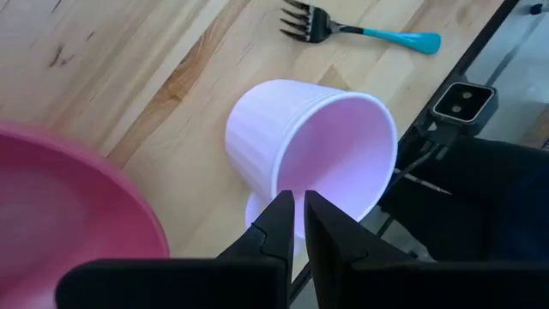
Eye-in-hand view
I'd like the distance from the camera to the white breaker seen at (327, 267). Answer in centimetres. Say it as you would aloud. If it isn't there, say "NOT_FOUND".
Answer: NOT_FOUND
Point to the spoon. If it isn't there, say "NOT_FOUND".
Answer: NOT_FOUND
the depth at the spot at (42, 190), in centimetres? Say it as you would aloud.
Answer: Sixteen centimetres.
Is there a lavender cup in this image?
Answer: Yes.
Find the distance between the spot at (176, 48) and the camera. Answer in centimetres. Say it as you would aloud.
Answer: Eighteen centimetres.
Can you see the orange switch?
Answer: No.
